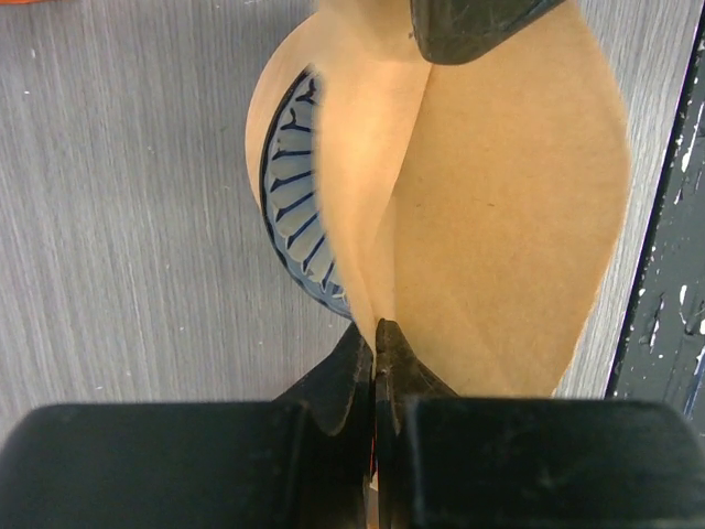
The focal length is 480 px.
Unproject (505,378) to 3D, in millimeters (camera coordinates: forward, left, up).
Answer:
(113, -37, -27)

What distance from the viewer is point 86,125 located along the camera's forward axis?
11.19 inches

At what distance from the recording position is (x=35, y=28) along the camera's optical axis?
26.8 centimetres

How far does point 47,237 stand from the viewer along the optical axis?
1.010ft

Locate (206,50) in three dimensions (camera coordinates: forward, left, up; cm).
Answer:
(26.9, 8.1, 11.9)

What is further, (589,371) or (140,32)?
(589,371)

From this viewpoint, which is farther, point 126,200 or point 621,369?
point 621,369

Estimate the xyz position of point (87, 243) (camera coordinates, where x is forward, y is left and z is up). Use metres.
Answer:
(0.308, 0.166, 0.014)

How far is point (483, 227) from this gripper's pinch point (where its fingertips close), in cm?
5.0

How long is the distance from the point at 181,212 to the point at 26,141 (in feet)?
0.309

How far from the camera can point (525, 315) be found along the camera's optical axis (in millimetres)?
112

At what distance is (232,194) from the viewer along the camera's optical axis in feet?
0.972

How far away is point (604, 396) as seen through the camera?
34.5 centimetres

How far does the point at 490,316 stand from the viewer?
11.6cm

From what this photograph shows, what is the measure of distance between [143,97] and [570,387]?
1.117 feet

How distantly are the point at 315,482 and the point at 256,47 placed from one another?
26.7 centimetres

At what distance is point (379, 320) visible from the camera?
12.8 cm

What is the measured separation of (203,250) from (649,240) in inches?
11.44

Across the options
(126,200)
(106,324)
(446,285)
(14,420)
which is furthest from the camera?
(14,420)

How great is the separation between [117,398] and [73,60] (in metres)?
0.222

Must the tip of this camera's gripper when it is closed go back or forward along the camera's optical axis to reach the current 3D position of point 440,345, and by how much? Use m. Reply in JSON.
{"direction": "back", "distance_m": 0.030}

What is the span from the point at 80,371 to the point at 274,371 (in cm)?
13.4

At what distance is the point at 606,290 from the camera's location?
0.313m

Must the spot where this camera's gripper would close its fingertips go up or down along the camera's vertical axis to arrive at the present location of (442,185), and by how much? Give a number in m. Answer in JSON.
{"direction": "up", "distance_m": 0.039}

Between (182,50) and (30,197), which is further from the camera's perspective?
(30,197)

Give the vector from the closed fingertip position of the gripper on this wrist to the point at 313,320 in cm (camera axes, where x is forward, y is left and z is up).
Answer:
(17.5, 3.2, -1.9)

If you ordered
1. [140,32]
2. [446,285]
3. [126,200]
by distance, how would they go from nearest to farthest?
1. [446,285]
2. [140,32]
3. [126,200]
